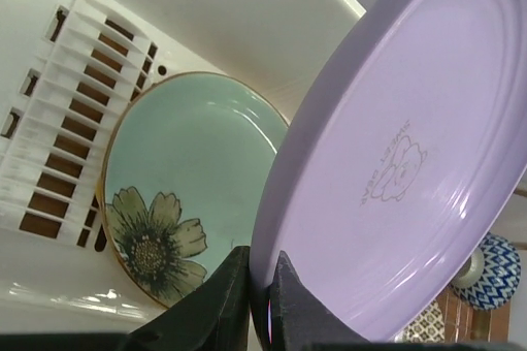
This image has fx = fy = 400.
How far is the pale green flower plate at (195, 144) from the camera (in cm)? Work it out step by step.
Physical size ~ 17.8 cm
Opposite edges: (146, 292), (218, 75)
Size in pixels = sqrt((218 - 146)**2 + (292 - 75)**2) = 229 px
Depth = focal length * physical size / size in pixels = 400 * 17.8 / 229 = 31.1 cm
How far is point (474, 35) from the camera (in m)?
0.16
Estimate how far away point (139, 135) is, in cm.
28.9
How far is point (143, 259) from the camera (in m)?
0.29
